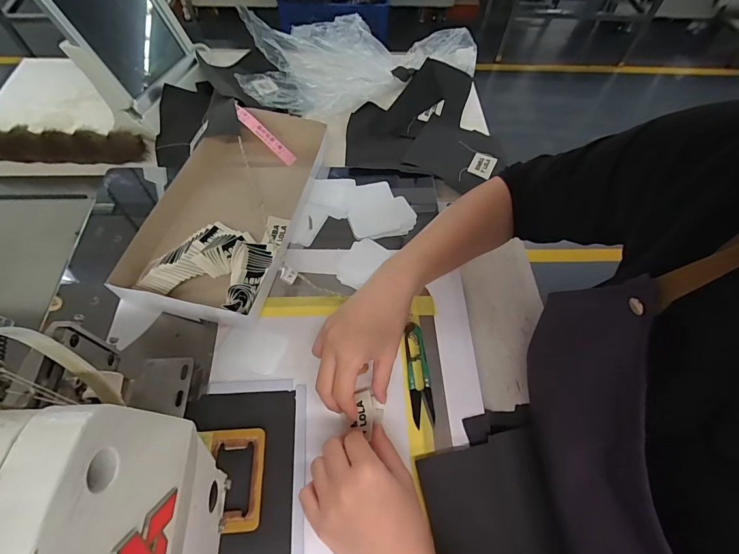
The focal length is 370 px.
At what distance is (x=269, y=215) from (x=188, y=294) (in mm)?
136

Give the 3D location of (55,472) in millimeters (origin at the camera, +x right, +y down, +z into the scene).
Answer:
(-96, 60, 113)

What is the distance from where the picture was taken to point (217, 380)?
376mm

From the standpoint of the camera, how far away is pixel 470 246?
38.9 cm

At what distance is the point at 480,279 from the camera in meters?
0.466

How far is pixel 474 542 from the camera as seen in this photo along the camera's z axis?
336 mm

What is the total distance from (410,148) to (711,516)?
511 millimetres

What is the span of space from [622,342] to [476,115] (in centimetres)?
50.7

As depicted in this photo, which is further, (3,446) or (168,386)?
(168,386)

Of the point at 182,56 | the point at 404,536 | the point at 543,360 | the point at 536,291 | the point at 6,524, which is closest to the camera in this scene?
the point at 6,524

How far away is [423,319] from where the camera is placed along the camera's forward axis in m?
0.422

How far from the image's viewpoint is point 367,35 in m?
0.563

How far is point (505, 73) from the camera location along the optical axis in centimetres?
238.5

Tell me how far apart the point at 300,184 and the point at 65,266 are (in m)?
0.302

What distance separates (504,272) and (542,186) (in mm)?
164

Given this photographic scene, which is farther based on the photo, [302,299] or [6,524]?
[302,299]

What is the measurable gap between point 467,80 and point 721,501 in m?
0.624

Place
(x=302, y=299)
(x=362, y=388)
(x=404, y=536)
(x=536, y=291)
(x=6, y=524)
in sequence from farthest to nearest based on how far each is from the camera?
(x=536, y=291) → (x=302, y=299) → (x=362, y=388) → (x=404, y=536) → (x=6, y=524)

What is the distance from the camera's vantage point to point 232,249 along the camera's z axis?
17.23 inches

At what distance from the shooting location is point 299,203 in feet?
1.617

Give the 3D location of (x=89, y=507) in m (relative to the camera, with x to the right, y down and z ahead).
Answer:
(-0.092, 0.076, 0.122)

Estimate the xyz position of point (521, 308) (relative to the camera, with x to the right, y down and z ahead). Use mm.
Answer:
(189, 39, 461)

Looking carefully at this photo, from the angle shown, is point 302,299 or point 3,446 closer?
point 3,446
